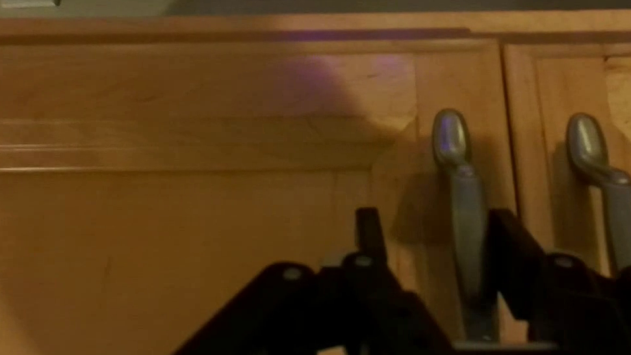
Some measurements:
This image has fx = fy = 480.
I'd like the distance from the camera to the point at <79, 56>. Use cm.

It's about 21.3 cm away.

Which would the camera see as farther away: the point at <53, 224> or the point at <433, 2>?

Farther: the point at <433, 2>

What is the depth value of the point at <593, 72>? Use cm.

Around 19.2 cm.

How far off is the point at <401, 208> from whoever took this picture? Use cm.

18.4 cm from the camera.

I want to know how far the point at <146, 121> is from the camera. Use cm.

I'd estimate 20.2 cm.

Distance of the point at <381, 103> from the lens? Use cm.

Maybe 19.7 cm.

